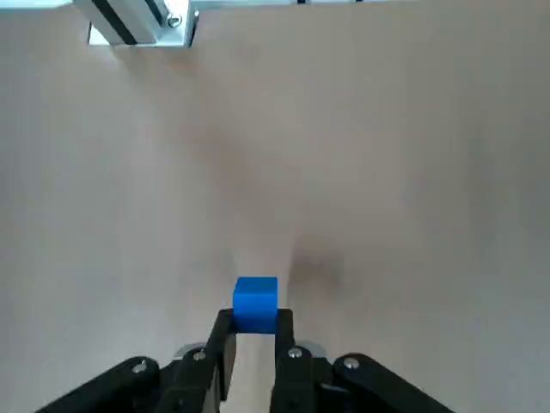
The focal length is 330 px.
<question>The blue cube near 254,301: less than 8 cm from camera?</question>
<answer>no</answer>
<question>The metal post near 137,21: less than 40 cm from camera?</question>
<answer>yes</answer>
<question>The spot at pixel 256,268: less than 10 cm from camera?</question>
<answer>no</answer>
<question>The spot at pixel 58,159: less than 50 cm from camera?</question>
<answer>yes</answer>
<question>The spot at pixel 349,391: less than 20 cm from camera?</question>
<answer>yes</answer>
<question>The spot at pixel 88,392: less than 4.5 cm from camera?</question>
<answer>no</answer>
